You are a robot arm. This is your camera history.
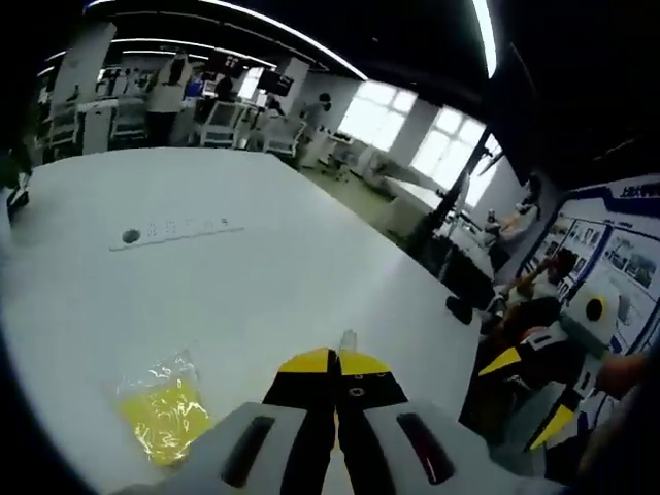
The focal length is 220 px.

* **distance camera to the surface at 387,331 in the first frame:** 37.2cm.
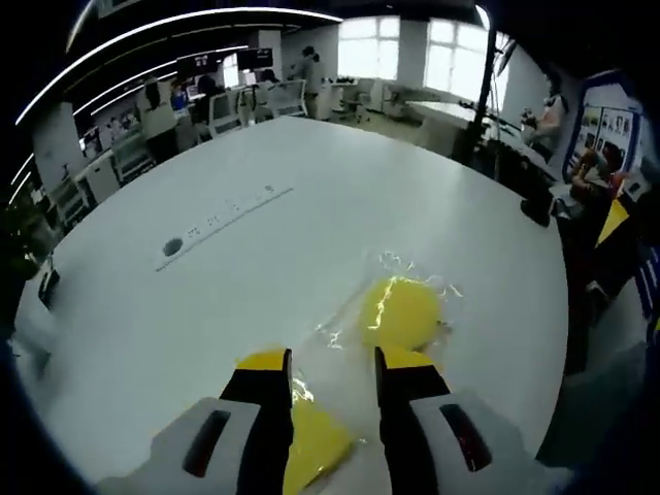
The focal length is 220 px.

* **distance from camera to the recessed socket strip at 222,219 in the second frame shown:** 34.1cm.
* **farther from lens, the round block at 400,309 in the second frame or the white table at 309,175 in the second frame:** The white table.
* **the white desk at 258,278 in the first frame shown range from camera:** 35.1cm.
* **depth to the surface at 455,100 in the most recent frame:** 307.1cm.
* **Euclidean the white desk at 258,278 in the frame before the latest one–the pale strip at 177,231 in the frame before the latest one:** 19.2cm.
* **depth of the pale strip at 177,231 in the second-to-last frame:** 34.1cm.
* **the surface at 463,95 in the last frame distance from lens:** 290.0cm.
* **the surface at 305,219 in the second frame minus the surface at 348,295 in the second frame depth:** 9.4cm.
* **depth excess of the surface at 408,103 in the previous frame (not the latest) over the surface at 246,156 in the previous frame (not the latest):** 316.7cm.
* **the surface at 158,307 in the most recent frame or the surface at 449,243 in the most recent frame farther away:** The surface at 449,243 in the most recent frame.
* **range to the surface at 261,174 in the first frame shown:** 74.2cm.
